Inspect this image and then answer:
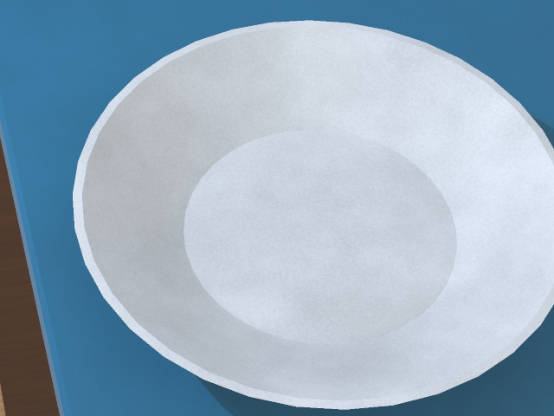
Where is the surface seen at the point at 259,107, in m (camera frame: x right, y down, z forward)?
(-0.006, -0.035, 0.518)

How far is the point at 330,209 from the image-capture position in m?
0.496

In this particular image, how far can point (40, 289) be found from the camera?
1.556 feet

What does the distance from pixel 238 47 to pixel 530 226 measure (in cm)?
12.2

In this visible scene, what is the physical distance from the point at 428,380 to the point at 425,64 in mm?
133

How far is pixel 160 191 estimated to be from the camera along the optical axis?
49.1 cm

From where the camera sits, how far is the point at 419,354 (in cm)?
45.0

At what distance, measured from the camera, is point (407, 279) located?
47.9cm

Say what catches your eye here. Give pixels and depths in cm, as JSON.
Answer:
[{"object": "plate", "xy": [320, 214], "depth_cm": 49.4}]

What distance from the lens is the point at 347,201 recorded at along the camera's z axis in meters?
0.498

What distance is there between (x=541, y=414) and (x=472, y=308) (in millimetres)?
39

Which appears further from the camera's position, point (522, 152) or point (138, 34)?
point (138, 34)

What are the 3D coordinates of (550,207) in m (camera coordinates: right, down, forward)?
(0.090, 0.000, 0.480)

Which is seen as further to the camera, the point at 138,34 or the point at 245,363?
the point at 138,34

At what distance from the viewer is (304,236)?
48.8cm

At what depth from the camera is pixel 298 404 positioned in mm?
424

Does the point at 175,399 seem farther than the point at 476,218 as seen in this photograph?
No
